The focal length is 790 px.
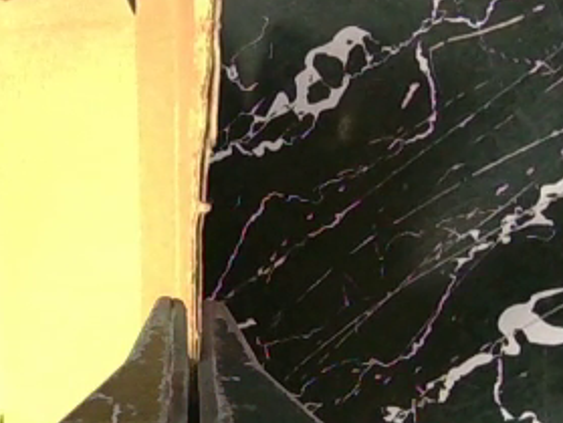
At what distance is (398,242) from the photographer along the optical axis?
0.315 m

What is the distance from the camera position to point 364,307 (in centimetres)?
31.6

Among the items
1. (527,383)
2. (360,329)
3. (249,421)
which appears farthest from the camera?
(360,329)

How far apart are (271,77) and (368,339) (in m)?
0.117

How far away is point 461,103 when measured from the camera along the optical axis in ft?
1.033

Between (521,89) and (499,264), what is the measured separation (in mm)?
67

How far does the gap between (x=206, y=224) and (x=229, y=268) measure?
2.2 centimetres

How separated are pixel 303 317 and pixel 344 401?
0.121ft

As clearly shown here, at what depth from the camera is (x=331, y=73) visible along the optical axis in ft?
1.090

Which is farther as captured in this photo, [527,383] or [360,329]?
[360,329]

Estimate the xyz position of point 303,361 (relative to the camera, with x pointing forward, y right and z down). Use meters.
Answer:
(0.320, 0.008, 0.061)

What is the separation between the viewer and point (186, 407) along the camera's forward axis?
0.095m

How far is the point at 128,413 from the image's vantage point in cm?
8.9

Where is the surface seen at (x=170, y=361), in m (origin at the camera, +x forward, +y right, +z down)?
(0.109, -0.016, 0.021)

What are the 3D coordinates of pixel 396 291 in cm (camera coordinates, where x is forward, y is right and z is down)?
(31.3, 4.4, 3.1)

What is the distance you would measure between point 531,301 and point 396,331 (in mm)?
51

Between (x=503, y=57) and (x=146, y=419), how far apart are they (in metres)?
0.259

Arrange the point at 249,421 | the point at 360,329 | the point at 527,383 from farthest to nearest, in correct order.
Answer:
the point at 360,329, the point at 527,383, the point at 249,421

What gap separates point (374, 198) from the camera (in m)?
0.320

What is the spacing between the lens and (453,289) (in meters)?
0.307

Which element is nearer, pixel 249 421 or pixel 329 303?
pixel 249 421

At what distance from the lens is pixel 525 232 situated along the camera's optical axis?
0.302 metres
